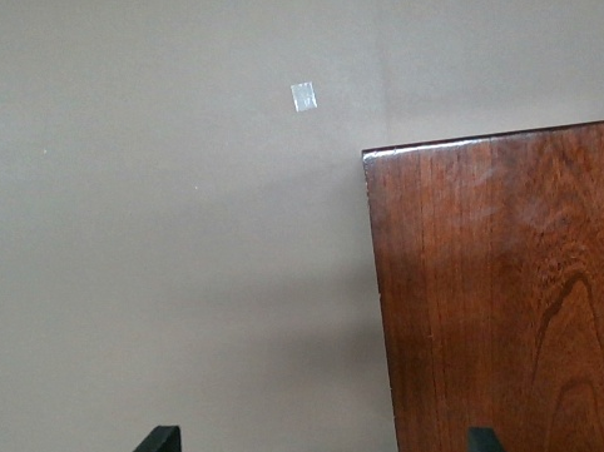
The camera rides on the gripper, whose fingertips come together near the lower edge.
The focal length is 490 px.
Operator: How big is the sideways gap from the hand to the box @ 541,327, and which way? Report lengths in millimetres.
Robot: I'd say 158 mm right.
